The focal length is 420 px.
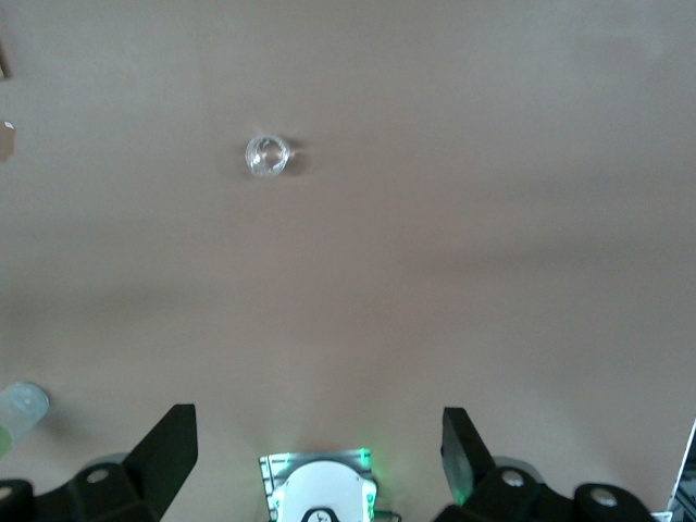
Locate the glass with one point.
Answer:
(265, 154)

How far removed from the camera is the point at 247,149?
551 mm

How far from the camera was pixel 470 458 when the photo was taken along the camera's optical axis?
0.379 ft

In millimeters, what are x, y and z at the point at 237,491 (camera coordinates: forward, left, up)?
(768, 208, -420)

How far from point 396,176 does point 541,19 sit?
10.03 inches

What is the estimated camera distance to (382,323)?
0.649 metres

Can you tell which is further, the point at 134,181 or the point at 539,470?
the point at 539,470

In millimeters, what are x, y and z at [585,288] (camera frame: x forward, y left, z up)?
(636, -357, -39)

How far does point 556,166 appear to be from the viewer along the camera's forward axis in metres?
0.570

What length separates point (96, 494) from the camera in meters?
0.099

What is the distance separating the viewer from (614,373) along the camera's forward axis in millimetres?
692

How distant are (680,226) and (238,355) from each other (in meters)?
0.687

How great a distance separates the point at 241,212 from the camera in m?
0.584

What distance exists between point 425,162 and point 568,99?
0.648ft

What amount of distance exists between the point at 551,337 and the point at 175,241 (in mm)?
592

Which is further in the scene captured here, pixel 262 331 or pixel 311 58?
pixel 262 331

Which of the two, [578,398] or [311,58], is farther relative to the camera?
[578,398]

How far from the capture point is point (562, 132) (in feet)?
1.816
